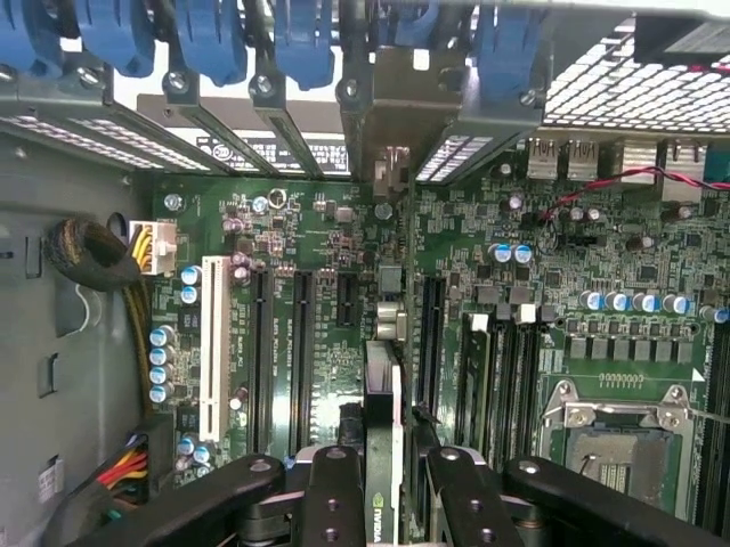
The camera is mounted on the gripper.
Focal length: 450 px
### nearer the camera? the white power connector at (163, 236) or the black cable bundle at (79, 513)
black cable bundle

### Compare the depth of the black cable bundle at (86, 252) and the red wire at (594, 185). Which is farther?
red wire

